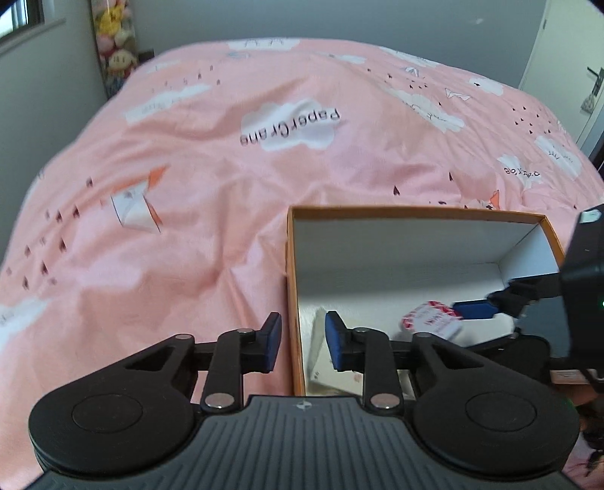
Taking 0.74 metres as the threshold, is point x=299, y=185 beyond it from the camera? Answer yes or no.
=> No
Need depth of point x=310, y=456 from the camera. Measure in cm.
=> 4.2 centimetres or so.
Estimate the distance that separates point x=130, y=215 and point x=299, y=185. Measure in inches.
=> I get 8.7 inches.
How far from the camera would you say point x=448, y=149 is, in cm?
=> The camera is 45.0 centimetres from point x=448, y=149.
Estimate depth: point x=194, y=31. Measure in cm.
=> I'd say 125.8 centimetres.
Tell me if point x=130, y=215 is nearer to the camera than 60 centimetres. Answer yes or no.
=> Yes
